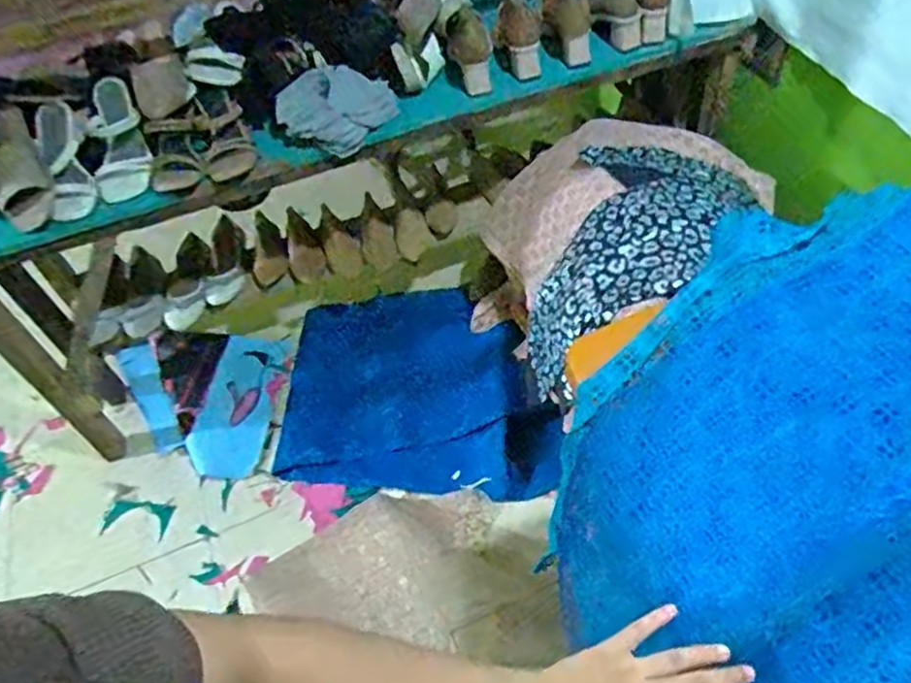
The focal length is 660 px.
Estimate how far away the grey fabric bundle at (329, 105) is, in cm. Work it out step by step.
Edges: (274, 111), (399, 111)
True size ~ 21.9 cm
Size in pixels = 399 - 274 = 125 px
Distance from the camera = focal length * true size / size in pixels = 660 * 21.9 / 125 = 115.6 cm
